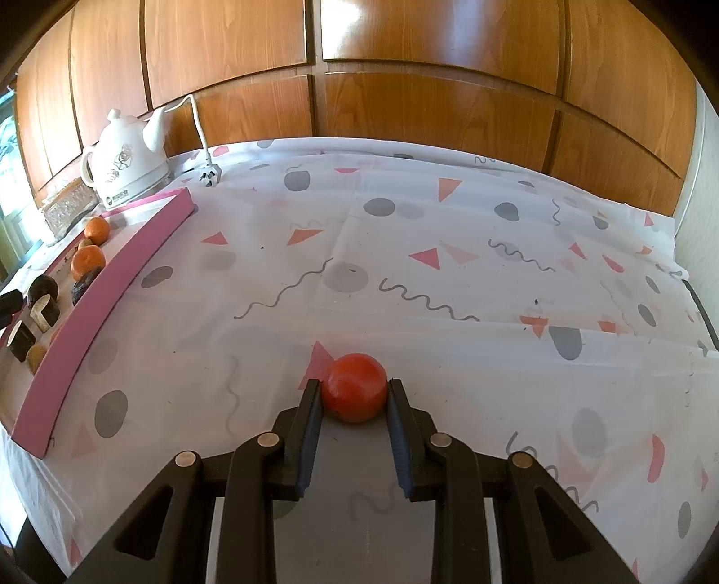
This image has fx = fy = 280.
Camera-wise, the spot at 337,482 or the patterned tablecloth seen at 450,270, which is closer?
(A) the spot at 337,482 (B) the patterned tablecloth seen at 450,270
A
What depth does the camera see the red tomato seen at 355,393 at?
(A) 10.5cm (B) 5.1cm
A
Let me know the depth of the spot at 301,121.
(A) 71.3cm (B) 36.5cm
B
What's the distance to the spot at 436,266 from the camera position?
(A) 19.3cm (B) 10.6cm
A
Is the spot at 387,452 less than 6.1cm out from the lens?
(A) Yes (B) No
B
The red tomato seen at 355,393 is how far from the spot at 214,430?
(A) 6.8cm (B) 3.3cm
A
